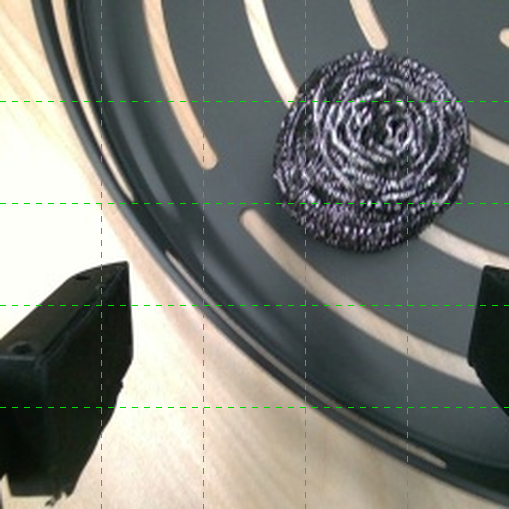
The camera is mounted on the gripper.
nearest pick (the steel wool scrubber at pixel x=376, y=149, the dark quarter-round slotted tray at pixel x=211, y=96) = the steel wool scrubber
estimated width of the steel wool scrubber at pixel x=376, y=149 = 5.7 centimeters
